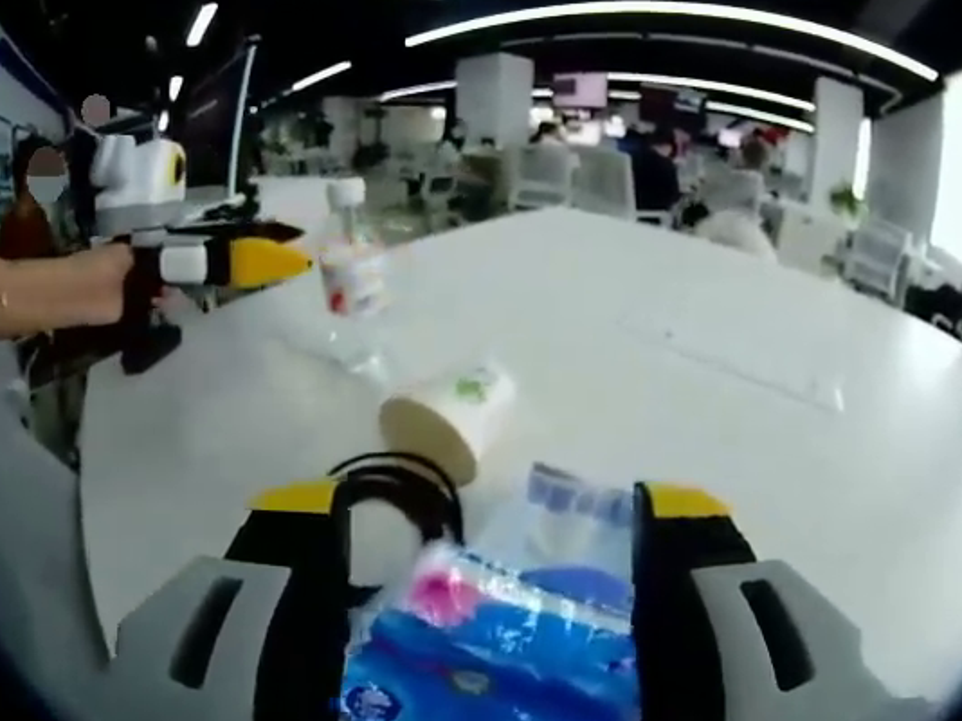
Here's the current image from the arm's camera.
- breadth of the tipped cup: 6.1 centimeters
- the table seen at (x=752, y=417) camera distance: 28.1 centimeters
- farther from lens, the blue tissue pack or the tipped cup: The tipped cup
